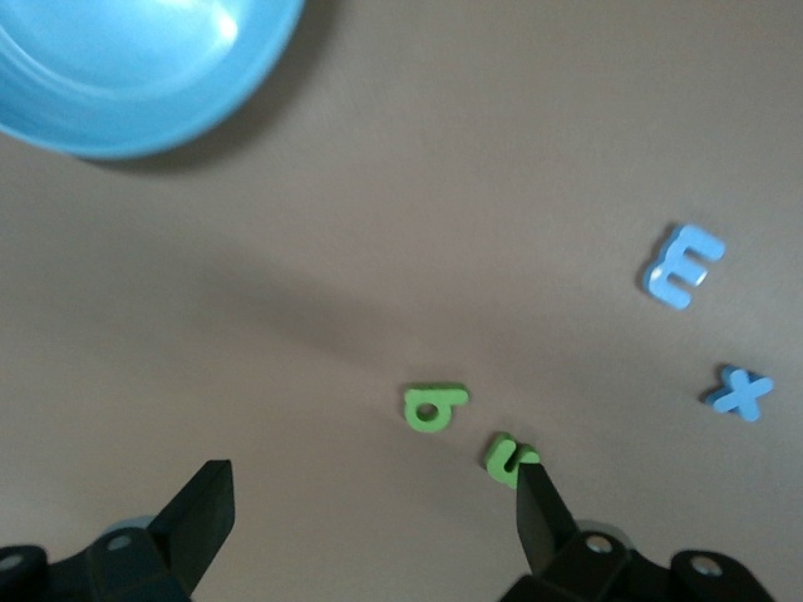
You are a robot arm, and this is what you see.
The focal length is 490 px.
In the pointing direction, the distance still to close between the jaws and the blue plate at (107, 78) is 7 cm.
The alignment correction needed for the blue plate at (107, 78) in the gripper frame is 13 cm left and 16 cm up.
